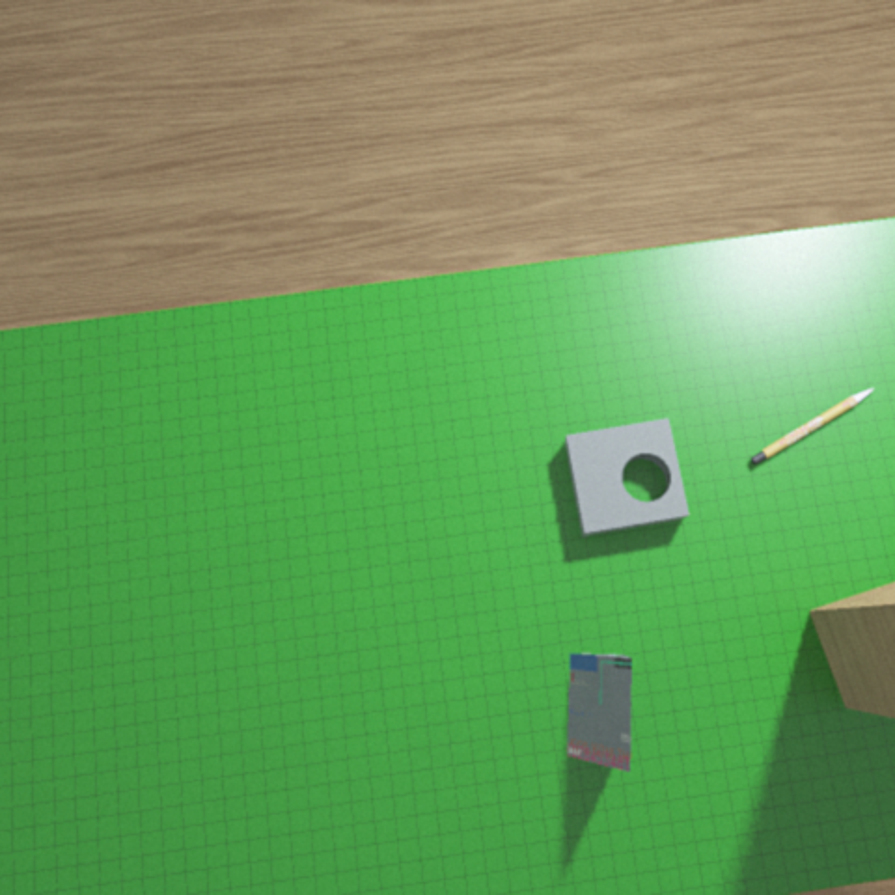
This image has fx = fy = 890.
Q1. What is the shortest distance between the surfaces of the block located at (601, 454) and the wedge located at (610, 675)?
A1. 9.6 cm

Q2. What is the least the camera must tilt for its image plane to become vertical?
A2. 77 degrees

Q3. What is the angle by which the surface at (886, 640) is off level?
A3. 90 degrees

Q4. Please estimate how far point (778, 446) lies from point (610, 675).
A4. 24.5 cm

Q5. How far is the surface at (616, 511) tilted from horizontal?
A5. 0 degrees

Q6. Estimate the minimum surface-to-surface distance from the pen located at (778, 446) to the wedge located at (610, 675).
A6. 19.7 cm

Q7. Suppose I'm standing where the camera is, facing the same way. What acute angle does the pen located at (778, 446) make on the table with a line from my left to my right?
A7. 30 degrees

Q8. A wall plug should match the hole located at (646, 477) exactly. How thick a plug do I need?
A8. 4.1 cm

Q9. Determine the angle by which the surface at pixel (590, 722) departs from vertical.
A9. 27 degrees

